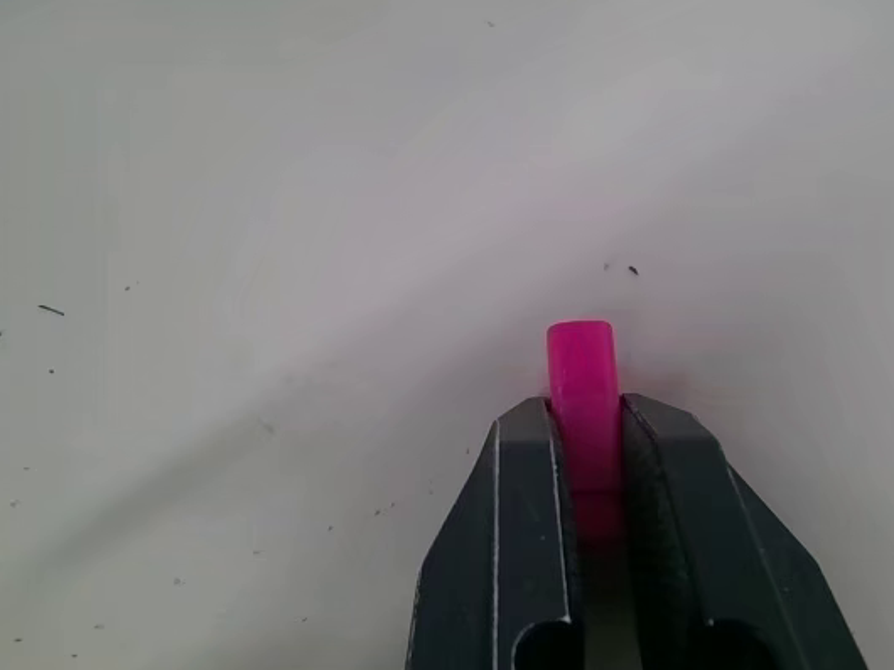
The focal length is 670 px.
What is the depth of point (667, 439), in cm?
7.5
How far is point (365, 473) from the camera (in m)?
0.103
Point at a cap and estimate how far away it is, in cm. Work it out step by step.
Location: (581, 378)
Edges: (579, 322), (596, 542)
Size in the image = sqrt((596 - 579)^2 + (542 - 322)^2) = 221 px
Real size ≈ 3.0 cm
Depth = focal length * real size / size in the image = 670 * 3.0 / 221 = 9.1 cm
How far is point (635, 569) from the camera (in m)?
0.082
